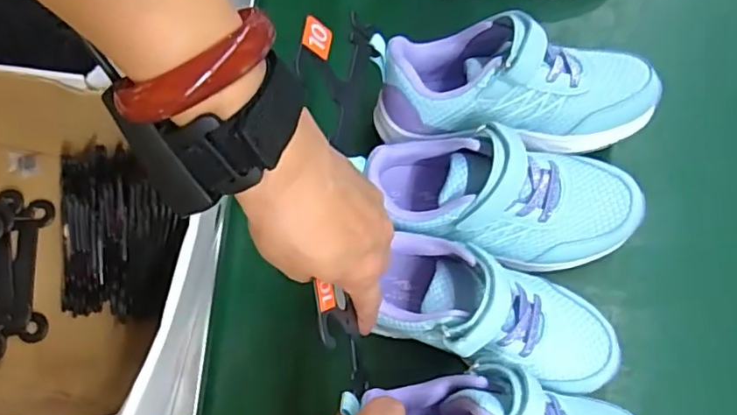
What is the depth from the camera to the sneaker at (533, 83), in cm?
40.8
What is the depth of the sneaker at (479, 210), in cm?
39.6
